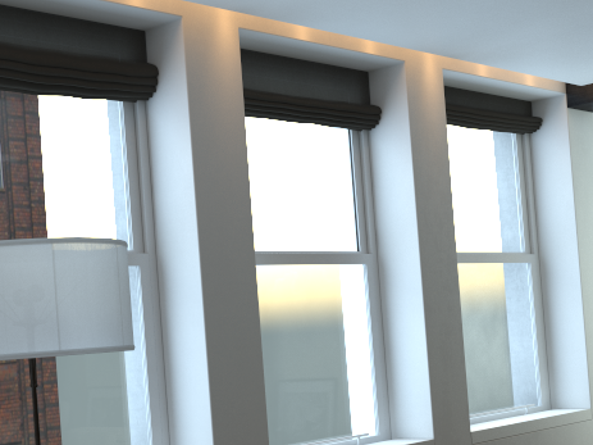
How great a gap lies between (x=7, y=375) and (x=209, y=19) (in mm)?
2092

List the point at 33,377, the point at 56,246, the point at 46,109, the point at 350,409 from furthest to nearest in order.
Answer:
the point at 350,409 → the point at 46,109 → the point at 33,377 → the point at 56,246

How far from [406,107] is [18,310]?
408cm

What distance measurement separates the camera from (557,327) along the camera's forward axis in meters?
8.56

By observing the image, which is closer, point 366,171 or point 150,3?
point 150,3

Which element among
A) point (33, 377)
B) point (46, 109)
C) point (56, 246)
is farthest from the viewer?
point (46, 109)

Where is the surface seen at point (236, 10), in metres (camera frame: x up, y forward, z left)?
(1.05, 5.74, 0.30)

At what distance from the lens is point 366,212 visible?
285 inches

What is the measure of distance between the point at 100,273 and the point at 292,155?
3.30 meters

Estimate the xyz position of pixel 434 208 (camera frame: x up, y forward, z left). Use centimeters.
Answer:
(8, 718, -86)

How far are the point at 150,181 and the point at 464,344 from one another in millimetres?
2916

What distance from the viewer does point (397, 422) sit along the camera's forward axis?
23.2 ft

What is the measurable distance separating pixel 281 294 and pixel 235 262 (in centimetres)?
78

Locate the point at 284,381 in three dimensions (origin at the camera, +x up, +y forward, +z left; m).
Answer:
(-0.91, 6.47, 0.07)

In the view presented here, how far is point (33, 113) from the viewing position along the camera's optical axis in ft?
17.9

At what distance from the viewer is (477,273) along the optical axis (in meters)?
8.05

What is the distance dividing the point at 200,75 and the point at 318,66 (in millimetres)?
1321

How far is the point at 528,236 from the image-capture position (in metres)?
8.67

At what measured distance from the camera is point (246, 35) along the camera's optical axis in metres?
6.21

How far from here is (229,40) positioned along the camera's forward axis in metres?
5.99

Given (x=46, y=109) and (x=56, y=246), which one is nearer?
(x=56, y=246)

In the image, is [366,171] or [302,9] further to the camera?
[366,171]

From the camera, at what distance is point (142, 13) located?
5644 mm
